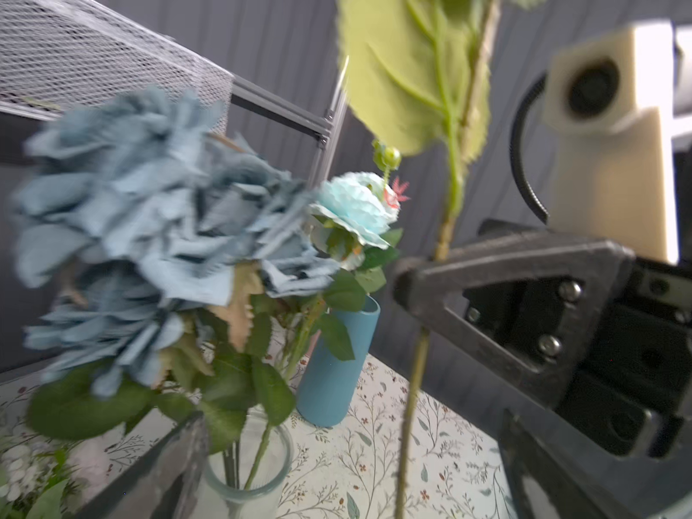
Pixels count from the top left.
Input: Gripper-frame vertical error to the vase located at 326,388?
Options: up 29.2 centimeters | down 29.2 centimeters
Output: down 29.2 centimeters
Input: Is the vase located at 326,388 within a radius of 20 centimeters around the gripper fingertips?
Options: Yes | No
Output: No
